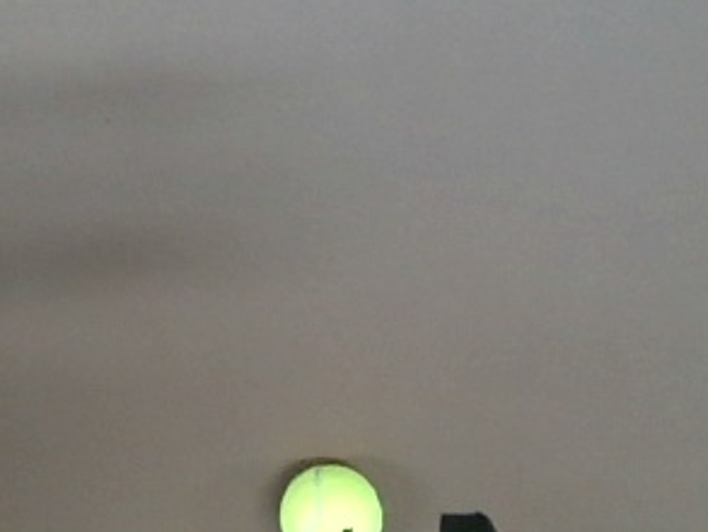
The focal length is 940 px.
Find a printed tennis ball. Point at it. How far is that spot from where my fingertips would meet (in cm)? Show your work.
Where the fingertips would meet: at (166, 530), depth ≈ 16.4 cm
Printed tennis ball: at (332, 513), depth ≈ 60.5 cm
Ahead = object depth - fingertip depth = 60.5 - 16.4 = 44.1 cm
Right of the fingertips ≈ 7.8 cm
Down from the fingertips ≈ 15.0 cm
Distance = sqrt(ahead^2 + right^2 + down^2) = sqrt(44.1^2 + 7.8^2 + 15.0^2) = 47.2 cm
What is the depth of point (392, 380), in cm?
63.5
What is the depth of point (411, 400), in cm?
63.8
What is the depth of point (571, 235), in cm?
60.5
